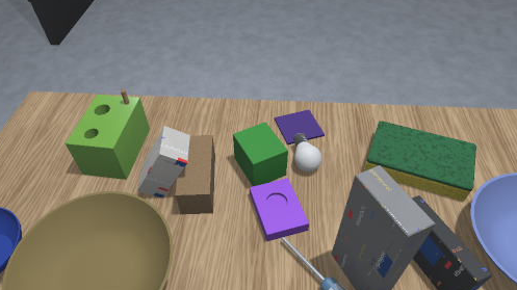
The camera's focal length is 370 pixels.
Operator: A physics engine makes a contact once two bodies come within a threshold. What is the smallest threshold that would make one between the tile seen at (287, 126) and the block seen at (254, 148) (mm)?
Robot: 27 millimeters
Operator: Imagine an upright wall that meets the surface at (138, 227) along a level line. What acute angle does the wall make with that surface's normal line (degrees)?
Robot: 40°
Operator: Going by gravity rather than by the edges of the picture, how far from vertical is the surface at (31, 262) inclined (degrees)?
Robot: 42°
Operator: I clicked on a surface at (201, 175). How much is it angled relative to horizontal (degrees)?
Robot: 0°
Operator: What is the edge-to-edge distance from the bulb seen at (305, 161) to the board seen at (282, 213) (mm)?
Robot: 22 millimeters
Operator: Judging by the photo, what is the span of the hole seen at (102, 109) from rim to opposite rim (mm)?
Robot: 20 millimeters
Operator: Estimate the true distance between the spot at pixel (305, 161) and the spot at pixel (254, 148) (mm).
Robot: 63 millimeters
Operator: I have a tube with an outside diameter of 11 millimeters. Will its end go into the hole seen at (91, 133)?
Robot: yes
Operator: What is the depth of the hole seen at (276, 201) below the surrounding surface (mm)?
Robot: 4 millimeters
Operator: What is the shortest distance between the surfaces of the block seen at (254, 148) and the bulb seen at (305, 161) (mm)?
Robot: 13 millimeters
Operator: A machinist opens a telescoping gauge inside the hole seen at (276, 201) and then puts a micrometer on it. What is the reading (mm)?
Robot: 24 millimeters
